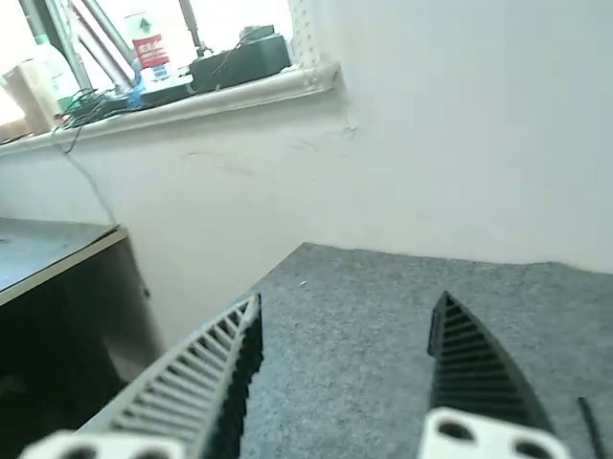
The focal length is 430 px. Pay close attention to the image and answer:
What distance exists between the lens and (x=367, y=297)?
53.6 centimetres

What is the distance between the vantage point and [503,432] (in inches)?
2.87

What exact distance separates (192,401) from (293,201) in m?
0.618

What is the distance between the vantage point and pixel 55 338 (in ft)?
4.005

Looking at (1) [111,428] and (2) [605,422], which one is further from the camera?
(2) [605,422]

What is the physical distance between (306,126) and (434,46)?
0.209 m

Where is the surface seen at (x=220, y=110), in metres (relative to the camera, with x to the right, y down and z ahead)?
(-0.133, -0.190, 0.689)

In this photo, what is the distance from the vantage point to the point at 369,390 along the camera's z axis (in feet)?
1.324

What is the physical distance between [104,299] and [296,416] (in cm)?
111.6

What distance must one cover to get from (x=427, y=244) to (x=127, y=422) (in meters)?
0.543

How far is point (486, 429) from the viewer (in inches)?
2.87

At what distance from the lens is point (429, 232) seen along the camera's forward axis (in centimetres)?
57.6

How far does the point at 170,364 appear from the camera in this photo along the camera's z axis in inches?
3.67

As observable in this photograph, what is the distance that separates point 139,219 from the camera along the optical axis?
100.4cm

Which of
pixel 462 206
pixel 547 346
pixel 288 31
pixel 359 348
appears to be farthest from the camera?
pixel 288 31

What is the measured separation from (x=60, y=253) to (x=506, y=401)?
1090 mm

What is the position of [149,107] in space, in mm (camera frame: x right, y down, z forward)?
(-292, -231, 822)

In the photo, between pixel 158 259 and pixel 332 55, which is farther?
pixel 158 259

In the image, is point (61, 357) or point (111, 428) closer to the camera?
point (111, 428)

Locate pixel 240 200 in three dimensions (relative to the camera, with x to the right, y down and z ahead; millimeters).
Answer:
(-113, -52, 771)

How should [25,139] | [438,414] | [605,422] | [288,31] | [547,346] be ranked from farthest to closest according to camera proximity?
[25,139]
[288,31]
[547,346]
[605,422]
[438,414]

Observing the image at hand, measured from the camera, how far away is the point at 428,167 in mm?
540

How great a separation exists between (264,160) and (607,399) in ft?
1.735
